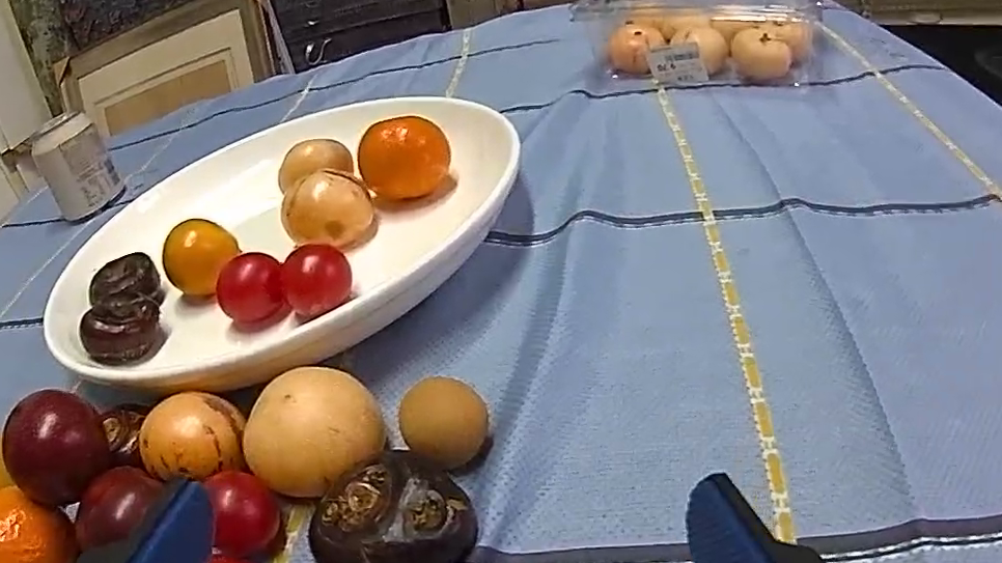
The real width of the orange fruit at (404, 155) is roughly 5 centimetres.
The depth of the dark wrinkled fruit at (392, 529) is 16 centimetres.
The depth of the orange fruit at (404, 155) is 30 centimetres.
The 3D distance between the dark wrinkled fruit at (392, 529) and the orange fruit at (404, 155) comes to 20 centimetres.
